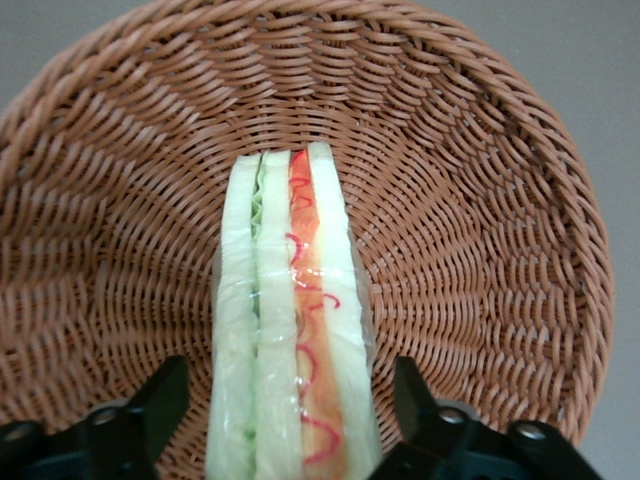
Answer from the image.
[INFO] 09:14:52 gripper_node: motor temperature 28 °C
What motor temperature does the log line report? 28 °C
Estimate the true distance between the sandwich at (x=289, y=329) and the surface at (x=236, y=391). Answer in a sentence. The direct distance between the sandwich at (x=289, y=329) and the surface at (x=236, y=391) works out to 2.4 centimetres.
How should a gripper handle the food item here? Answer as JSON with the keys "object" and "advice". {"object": "wrapped sandwich", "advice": "Grip it gently from both sides and lift slowly, since it looks soft and could be squashed."}
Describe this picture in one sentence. A sandwich in clear wrapping sits in a round brown wicker basket on a grey surface, with two black gripper fingers at the bottom of the view.
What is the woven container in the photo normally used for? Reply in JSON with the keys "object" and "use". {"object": "wicker basket", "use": "holding or carrying things such as food or household items"}
